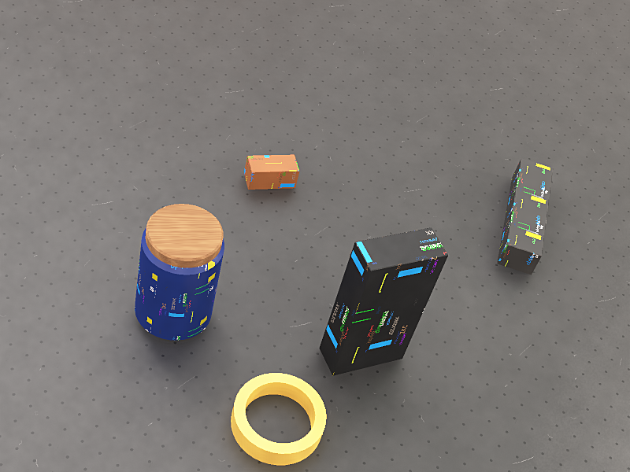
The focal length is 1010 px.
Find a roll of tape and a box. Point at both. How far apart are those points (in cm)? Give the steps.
Roll of tape: pixel (267, 447), depth ≈ 104.6 cm
Box: pixel (271, 171), depth ≈ 130.9 cm
Gap across the image ≈ 30.3 cm
Depth gap = 130.9 - 104.6 = 26.3 cm
Distance = sqrt(gap across the image^2 + depth gap^2) = sqrt(30.3^2 + 26.3^2) = 40.1 cm
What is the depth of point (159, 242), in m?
1.047
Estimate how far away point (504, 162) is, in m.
1.464
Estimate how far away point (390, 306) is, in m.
1.083
